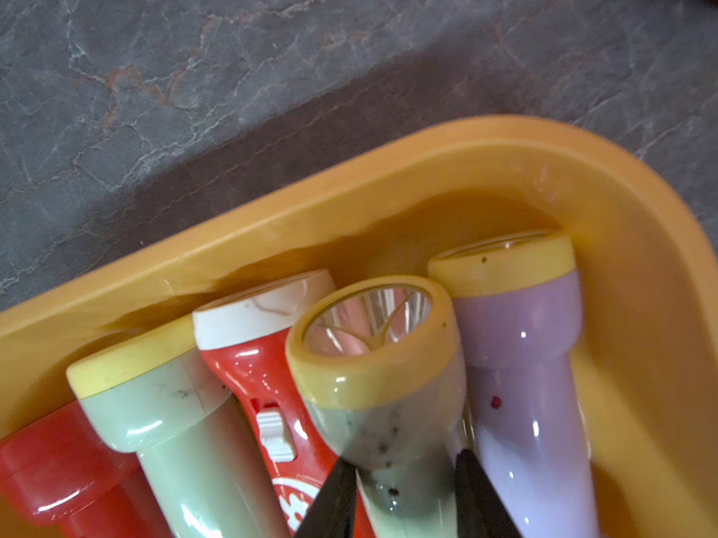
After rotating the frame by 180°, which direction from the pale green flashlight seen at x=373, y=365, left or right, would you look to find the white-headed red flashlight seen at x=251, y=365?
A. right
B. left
A
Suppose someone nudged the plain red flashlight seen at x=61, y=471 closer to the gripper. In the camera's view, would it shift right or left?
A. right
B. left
A
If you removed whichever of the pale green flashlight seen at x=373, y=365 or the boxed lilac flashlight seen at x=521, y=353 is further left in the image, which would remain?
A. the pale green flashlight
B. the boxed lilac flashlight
B
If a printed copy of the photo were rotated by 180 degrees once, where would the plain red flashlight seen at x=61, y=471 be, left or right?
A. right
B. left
A
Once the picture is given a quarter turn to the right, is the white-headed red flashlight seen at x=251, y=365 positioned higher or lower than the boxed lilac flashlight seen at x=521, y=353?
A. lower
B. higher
B
